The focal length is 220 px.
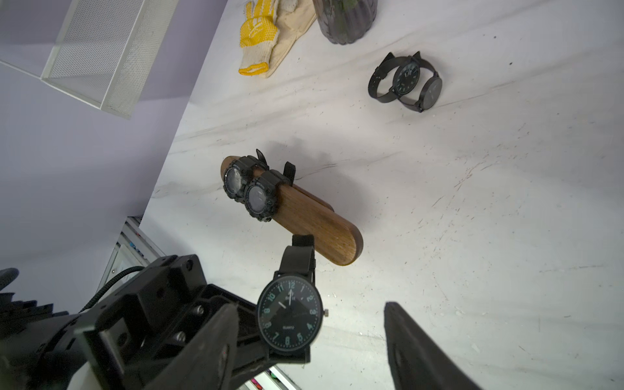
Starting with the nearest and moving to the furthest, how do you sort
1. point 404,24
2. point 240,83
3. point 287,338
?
point 287,338, point 404,24, point 240,83

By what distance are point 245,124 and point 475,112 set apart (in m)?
0.404

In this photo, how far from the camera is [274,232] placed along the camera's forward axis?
39.9 centimetres

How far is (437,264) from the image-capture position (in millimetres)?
287

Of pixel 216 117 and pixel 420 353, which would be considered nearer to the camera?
pixel 420 353

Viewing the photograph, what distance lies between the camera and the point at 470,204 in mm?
282

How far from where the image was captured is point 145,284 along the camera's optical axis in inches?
5.39

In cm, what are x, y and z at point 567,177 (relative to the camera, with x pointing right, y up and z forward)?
(29.5, 1.3, 24.8)

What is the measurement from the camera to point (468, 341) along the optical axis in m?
0.261

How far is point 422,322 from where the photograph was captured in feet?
0.931

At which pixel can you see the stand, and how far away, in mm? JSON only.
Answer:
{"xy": [314, 222], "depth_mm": 276}

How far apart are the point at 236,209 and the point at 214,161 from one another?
126 millimetres

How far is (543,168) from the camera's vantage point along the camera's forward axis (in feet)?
0.848

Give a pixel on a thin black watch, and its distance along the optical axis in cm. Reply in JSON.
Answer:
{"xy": [290, 318], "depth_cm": 13.1}

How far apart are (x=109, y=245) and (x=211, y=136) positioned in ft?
1.373

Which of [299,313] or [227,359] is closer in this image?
[227,359]

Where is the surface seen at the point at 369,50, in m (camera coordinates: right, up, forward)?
(0.106, 0.226, 0.379)

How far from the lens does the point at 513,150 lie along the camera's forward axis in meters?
0.273

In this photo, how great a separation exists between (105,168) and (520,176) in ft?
2.615
